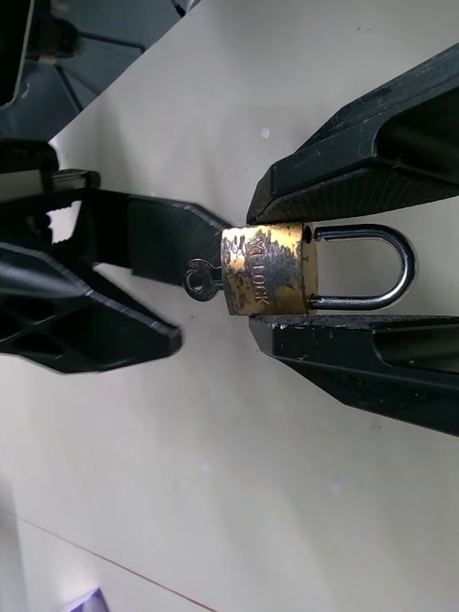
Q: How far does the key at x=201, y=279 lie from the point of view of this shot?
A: 10.4 centimetres.
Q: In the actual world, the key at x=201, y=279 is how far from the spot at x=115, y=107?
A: 21.8 centimetres.
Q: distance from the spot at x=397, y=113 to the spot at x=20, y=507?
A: 53.4 centimetres.
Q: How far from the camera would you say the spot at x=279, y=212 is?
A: 8.5 centimetres.
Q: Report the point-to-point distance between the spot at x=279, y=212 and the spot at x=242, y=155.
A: 12.2 centimetres.
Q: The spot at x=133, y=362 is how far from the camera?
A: 9.3 centimetres.
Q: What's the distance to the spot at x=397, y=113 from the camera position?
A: 5.6 centimetres.
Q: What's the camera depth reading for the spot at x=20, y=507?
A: 43.3 centimetres.
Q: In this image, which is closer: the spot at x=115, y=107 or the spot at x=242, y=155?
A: The spot at x=242, y=155.
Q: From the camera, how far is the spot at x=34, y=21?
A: 12.0 centimetres.
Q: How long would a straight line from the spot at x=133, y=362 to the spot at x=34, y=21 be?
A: 11.6 centimetres.
